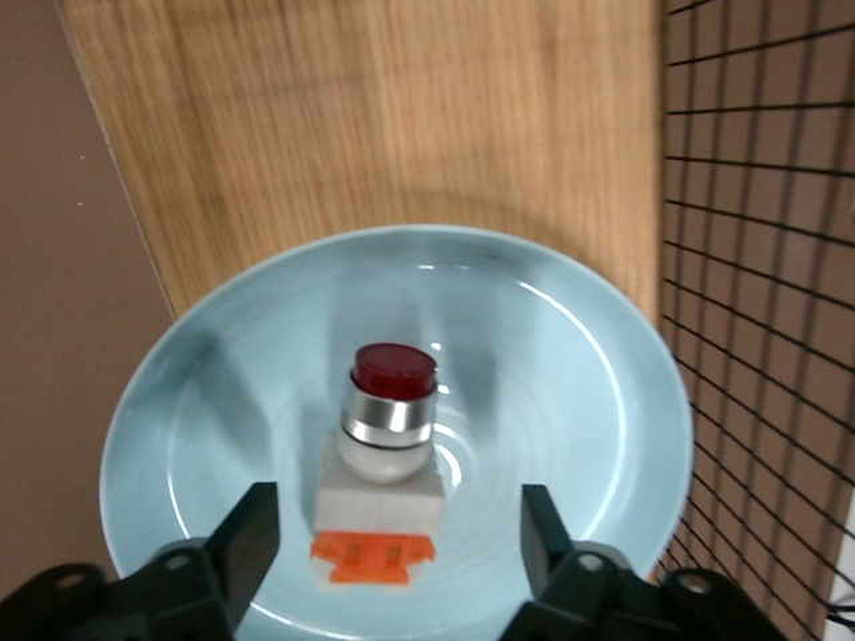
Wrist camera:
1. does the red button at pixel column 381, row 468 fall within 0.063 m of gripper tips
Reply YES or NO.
YES
